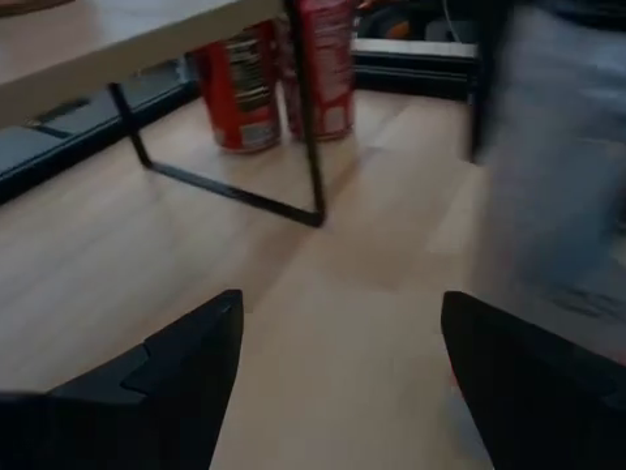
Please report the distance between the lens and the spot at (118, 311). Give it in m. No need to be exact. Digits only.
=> 0.24
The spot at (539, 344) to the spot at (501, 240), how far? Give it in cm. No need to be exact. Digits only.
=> 6
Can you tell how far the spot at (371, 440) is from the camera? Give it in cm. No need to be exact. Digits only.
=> 17
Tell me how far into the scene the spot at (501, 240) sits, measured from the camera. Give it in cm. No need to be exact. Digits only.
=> 13
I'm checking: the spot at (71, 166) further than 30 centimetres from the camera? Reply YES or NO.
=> YES
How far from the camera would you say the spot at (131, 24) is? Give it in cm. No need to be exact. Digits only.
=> 16
